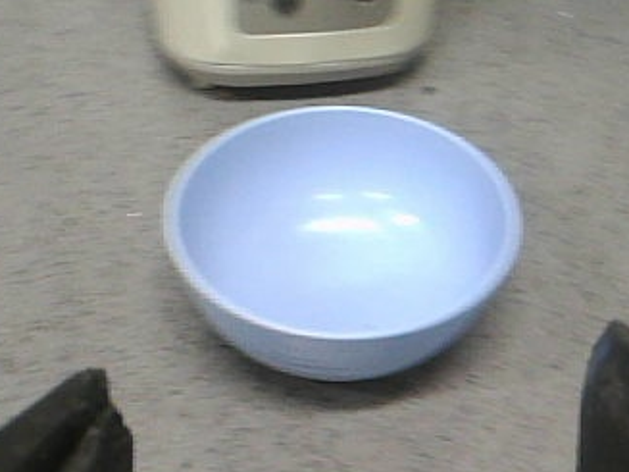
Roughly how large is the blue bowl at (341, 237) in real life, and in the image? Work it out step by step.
Real size: about 12.9 cm
Edge pixels: (166, 243), (518, 243)
Apparent size = 518 - 166 = 352 px
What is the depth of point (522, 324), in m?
0.40
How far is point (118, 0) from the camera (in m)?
0.57
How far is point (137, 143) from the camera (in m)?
0.47
